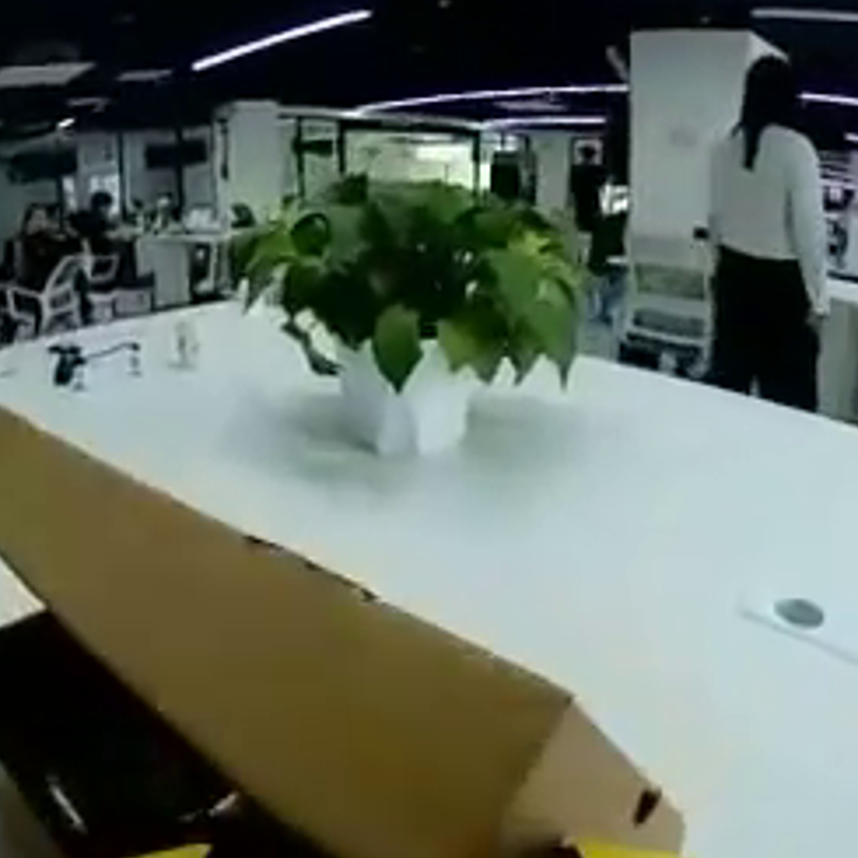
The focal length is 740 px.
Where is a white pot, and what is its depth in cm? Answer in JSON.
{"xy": [425, 418], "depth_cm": 77.7}
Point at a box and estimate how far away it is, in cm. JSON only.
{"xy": [197, 691], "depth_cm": 13.4}
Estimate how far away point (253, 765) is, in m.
0.117
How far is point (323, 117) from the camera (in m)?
5.764
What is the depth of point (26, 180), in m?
5.497
